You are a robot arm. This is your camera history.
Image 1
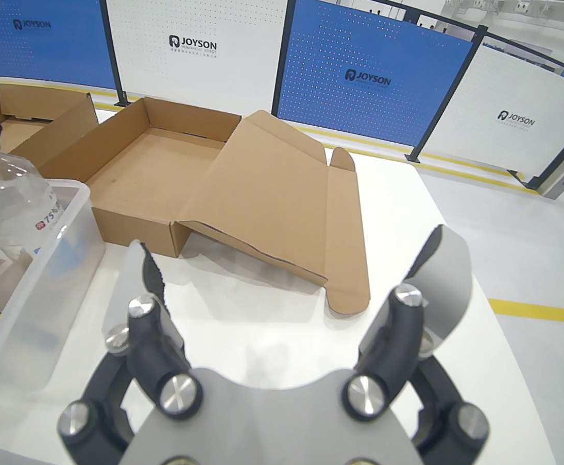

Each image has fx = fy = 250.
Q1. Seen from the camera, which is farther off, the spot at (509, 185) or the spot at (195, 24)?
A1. spot at (509, 185)

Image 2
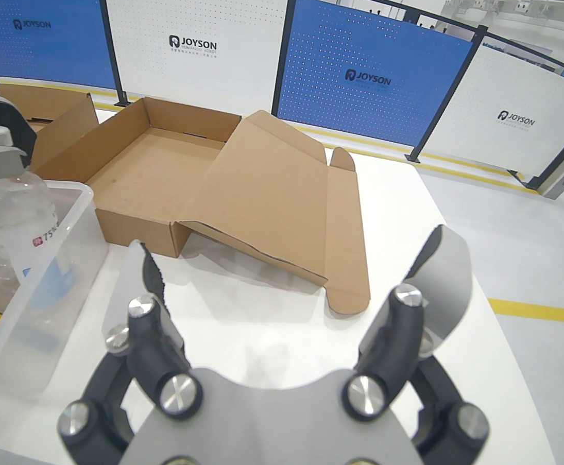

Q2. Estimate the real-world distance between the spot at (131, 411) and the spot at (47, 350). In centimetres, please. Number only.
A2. 11

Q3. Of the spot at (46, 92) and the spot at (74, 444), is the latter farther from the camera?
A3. no

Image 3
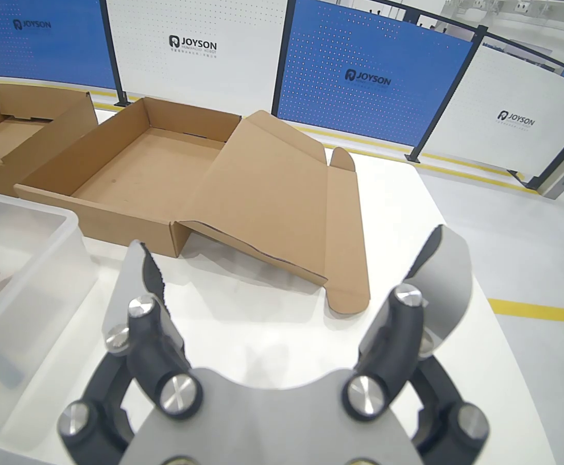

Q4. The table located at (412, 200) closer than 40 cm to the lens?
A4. no

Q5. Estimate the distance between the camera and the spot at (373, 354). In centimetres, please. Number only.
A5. 7

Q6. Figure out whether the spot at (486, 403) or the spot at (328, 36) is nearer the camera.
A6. spot at (486, 403)

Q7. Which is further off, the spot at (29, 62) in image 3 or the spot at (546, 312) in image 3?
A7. spot at (29, 62) in image 3

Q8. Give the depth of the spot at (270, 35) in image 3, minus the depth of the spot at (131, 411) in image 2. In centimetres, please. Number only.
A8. 168

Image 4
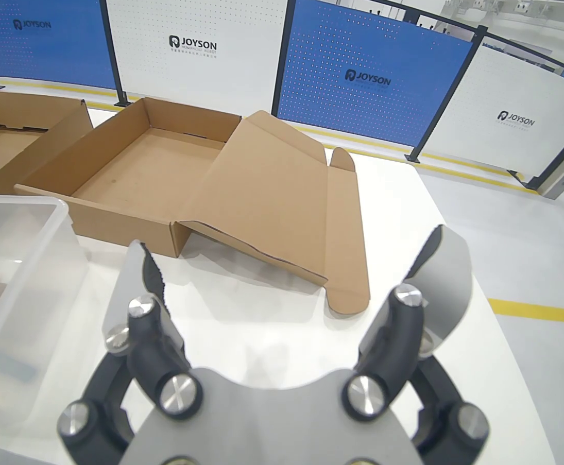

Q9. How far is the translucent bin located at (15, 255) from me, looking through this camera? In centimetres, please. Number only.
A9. 28

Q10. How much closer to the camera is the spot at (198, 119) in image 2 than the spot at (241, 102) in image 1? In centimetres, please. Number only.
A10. 177

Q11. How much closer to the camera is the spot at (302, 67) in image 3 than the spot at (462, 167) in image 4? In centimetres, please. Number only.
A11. 49

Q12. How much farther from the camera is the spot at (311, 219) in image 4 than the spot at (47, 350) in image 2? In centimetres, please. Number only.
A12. 16

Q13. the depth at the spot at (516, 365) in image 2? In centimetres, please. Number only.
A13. 30

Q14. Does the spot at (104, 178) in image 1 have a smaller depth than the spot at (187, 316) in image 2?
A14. no

